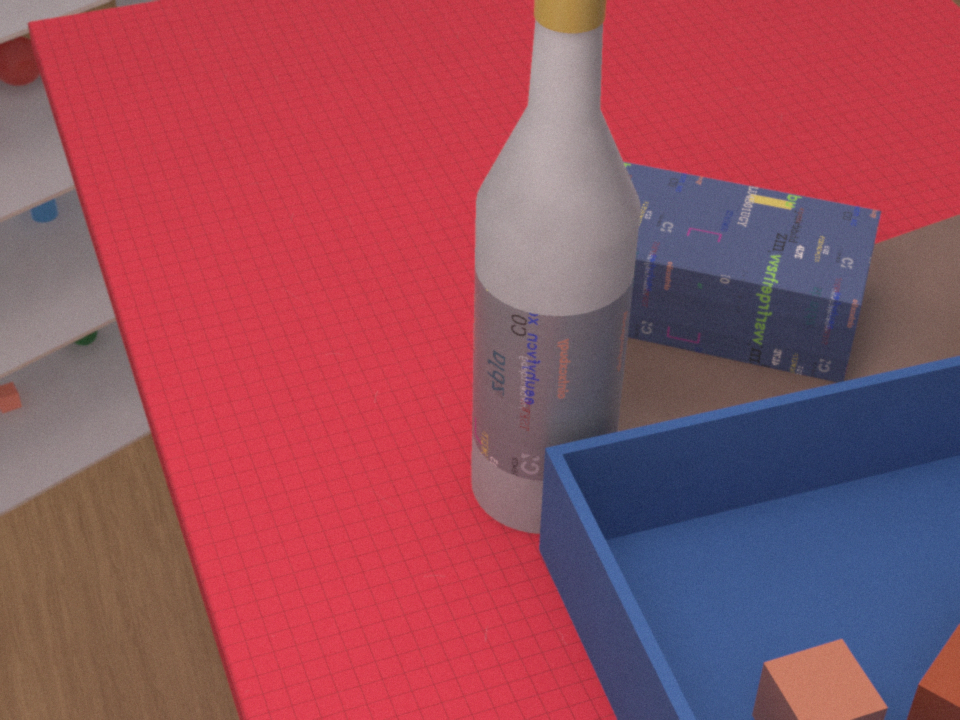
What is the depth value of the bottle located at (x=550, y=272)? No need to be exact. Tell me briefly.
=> Around 711 millimetres.
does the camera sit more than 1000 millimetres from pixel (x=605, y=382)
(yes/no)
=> No
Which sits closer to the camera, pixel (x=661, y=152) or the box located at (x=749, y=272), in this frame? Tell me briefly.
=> The box located at (x=749, y=272).
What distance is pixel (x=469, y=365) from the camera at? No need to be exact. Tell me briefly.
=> Close to 927 millimetres.
